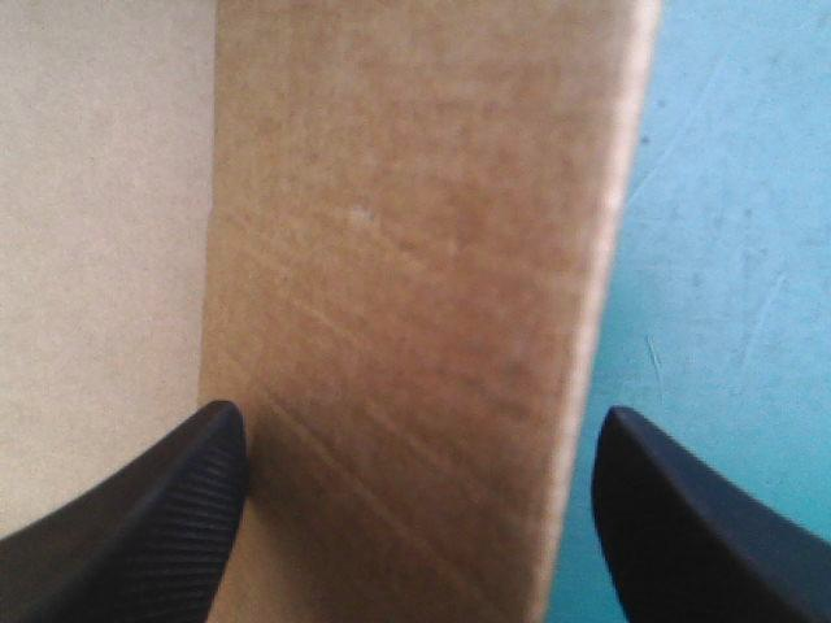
Prompt: Work out how far the gripper fingertips are from the teal-green cover located at (740, 194). Reply in plain English.
Response: The teal-green cover located at (740, 194) sits 10.3 cm from the gripper's fingertips.

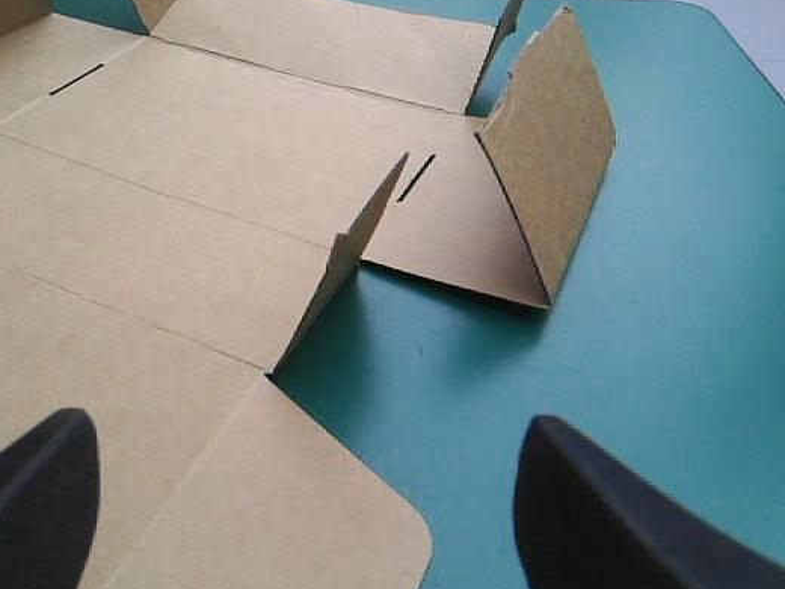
Prompt: Work out how far the gripper fingertips are from the box located at (198, 320). Reply in plain English.
Response: The box located at (198, 320) sits 25.8 cm from the gripper's fingertips.

